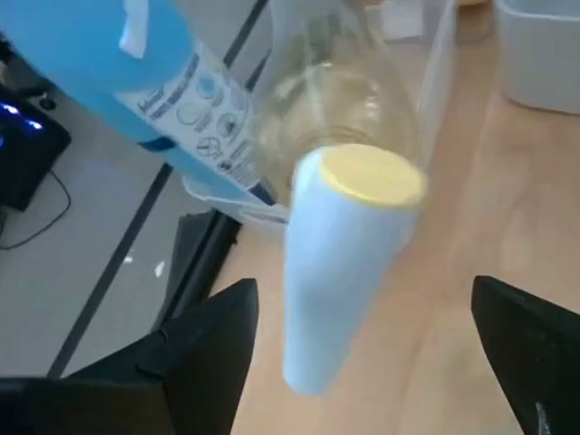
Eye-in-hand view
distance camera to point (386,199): 81 millimeters
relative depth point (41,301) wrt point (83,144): -371 millimeters
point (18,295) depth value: 1726 millimeters
